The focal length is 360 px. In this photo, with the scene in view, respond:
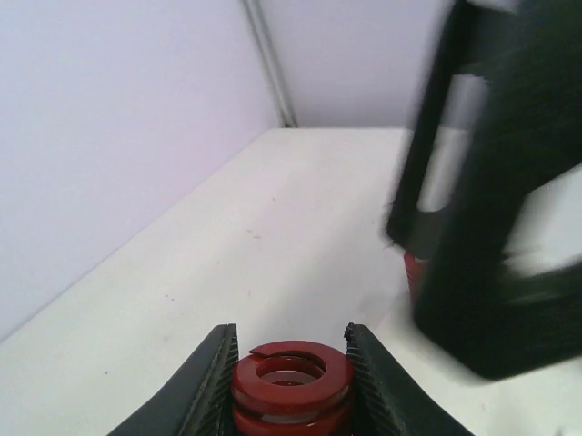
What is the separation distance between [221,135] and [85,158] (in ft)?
0.820

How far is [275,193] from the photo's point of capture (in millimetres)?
552

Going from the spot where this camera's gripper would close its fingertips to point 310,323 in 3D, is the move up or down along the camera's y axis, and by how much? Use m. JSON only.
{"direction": "down", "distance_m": 0.063}

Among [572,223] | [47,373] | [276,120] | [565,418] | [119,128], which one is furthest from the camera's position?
[276,120]

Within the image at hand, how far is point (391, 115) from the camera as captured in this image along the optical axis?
0.655m

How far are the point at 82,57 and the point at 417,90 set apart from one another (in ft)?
1.670

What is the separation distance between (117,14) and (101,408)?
50.0 centimetres

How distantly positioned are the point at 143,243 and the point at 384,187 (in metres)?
0.369

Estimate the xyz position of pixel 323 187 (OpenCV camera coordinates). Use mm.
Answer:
(49, -50, 524)

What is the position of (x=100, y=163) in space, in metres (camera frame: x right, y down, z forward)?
(-0.276, -0.086, 0.518)

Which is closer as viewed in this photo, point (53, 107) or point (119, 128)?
point (53, 107)

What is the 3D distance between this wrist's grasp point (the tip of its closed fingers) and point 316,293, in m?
0.275

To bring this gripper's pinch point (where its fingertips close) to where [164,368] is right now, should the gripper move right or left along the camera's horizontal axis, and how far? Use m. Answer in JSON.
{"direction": "left", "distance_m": 0.124}

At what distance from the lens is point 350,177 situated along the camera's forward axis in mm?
524

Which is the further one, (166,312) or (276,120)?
(276,120)

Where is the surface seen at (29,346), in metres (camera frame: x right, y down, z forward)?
(-0.321, 0.154, 0.435)

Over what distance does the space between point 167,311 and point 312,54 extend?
1.739 feet

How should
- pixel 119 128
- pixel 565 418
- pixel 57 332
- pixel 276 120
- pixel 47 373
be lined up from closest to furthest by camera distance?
pixel 565 418
pixel 47 373
pixel 57 332
pixel 119 128
pixel 276 120

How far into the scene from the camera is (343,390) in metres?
0.078

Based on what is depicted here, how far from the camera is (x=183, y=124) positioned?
611 mm

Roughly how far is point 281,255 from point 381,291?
134 millimetres

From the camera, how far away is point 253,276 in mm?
416

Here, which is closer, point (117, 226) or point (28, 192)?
point (28, 192)

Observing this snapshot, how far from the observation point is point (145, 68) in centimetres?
54.2

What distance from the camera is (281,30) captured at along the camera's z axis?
0.681 meters

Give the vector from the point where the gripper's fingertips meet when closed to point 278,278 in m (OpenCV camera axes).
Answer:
(-0.013, 0.029, 0.306)

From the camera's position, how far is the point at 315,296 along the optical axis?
1.194ft
